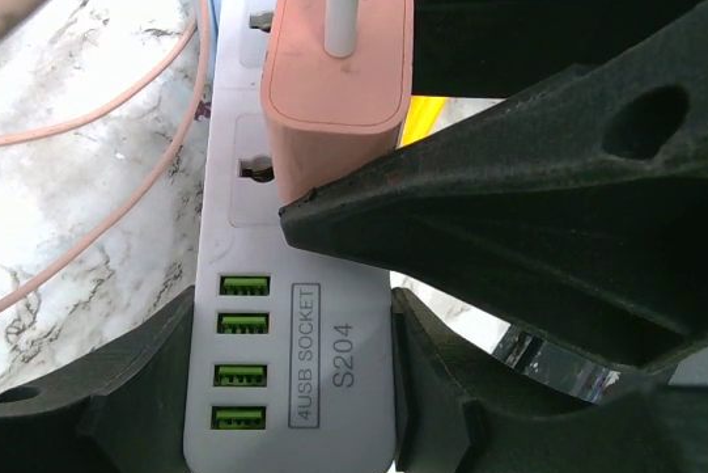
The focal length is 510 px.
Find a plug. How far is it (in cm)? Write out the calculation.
Location: (335, 104)
Edges: (266, 58), (412, 61)
Size in pixels = sqrt((412 - 266)^2 + (61 - 58)^2) = 146 px
Physical size ≈ 2.7 cm
Distance from the camera = focal length * physical size / size in pixels = 510 * 2.7 / 146 = 9.4 cm
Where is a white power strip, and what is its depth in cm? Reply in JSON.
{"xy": [291, 405], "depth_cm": 11.9}
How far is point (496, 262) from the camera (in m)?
0.099
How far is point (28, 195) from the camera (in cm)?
19.3
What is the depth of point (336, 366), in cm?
12.1
